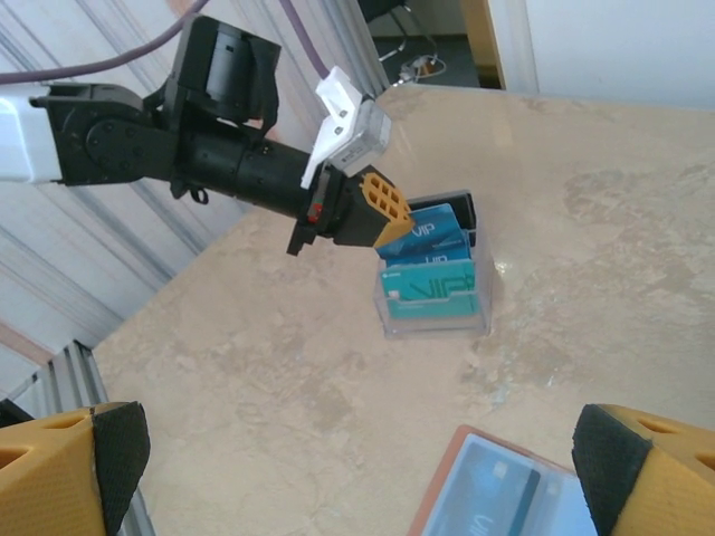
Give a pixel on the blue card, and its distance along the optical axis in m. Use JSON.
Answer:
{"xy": [431, 236], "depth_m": 0.439}

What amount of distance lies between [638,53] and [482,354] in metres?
0.459

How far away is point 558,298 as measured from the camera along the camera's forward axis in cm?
40.5

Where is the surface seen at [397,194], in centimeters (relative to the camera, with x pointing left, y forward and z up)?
(-3.7, 38.6, 6.2)

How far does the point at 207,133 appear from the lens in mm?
331

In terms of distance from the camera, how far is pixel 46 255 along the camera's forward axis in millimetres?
659

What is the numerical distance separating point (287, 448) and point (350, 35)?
71.3 cm

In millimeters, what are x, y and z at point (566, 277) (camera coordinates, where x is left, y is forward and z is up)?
(-201, 415, -12)

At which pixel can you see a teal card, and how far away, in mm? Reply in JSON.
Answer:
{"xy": [431, 283], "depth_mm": 430}

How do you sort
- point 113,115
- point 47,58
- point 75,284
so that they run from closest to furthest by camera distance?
1. point 113,115
2. point 47,58
3. point 75,284

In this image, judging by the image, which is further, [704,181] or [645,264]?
[704,181]

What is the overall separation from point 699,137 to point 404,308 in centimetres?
35.8

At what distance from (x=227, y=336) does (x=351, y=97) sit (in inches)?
14.60

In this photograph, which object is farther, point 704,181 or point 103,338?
point 103,338

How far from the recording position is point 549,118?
0.583 meters

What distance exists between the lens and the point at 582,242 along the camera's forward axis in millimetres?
433

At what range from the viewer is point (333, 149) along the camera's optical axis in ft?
1.021

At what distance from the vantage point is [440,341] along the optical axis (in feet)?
1.403

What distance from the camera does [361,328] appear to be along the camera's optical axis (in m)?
0.481
